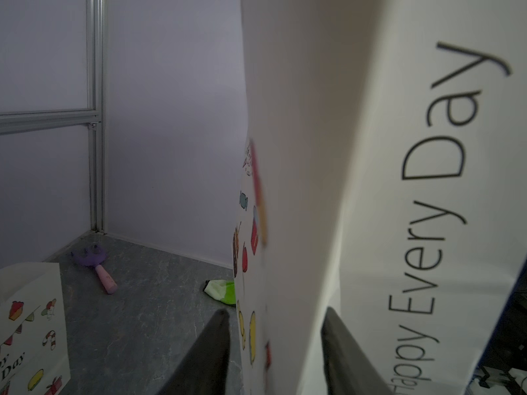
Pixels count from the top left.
Query: To line the tool tip up with the bag located at x=9, y=347, do you move up or down in the image?
Result: down
Query: Sideways move to line up with the bag located at x=9, y=347, please. Answer in m. Roughly is fine.
Result: 0.35 m left
Query: Would the gripper still be short of the bag located at x=9, y=347 after advancing 0.3 m in the direction it points? Return a boolean.
Result: false
